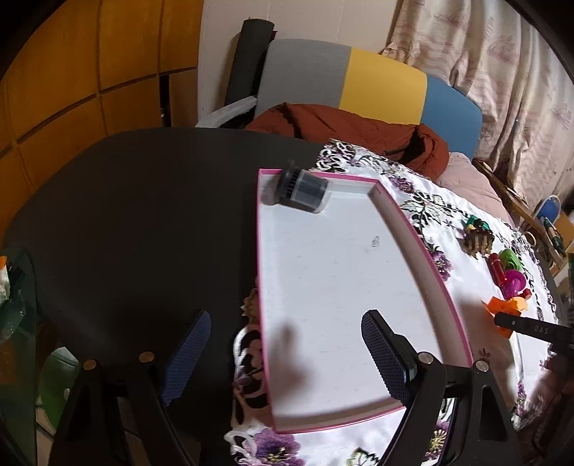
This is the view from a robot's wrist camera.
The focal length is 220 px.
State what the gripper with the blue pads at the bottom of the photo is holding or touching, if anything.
It is not holding anything between its blue pads.
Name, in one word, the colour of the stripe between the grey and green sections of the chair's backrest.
Yellow
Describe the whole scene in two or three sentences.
A large, shallow tray sits on a table partly covered by a floral-patterned cloth, with a small dark object at its far end. Behind the table is a chair with a colour-blocked backrest and a reddish-brown cloth, with wooden panels to the left and pale curtains to the right. Several small colourful items are scattered on the right side of the table, and black gripper parts with blue pads show in the foreground.
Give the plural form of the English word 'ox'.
Oxen
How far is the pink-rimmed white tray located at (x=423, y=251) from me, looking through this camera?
around 22.4 centimeters
